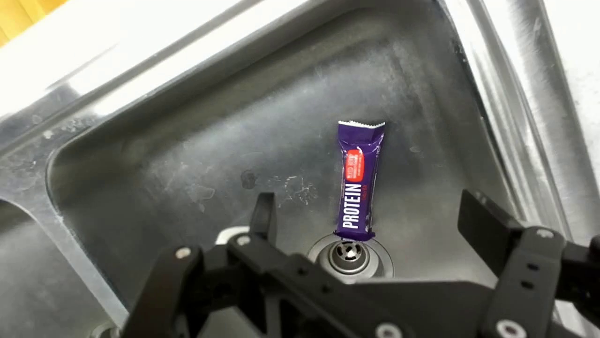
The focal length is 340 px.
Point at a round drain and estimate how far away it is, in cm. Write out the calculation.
Pixel: (357, 261)
Endpoints: (307, 254), (392, 265)
Span in pixels = sqrt((392 - 307)**2 + (265 - 254)**2) = 86 px
True span ~ 10.7 cm
Depth = focal length * true span / span in pixels = 340 * 10.7 / 86 = 42.3 cm
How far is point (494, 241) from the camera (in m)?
0.13
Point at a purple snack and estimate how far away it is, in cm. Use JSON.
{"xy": [359, 135], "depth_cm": 36.4}
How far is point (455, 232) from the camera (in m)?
0.40
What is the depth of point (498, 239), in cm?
12.7
